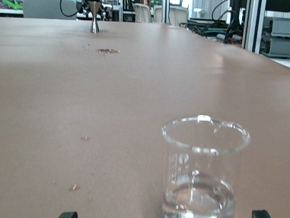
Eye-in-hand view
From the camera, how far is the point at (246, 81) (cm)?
approximately 53.0 centimeters
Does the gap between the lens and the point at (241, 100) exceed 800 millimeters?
no
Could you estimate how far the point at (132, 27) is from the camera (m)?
approximately 1.475 meters
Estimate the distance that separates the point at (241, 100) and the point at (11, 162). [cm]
approximately 30.3 centimeters
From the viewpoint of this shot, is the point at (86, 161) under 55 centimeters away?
yes
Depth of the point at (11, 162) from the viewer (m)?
approximately 0.250 meters
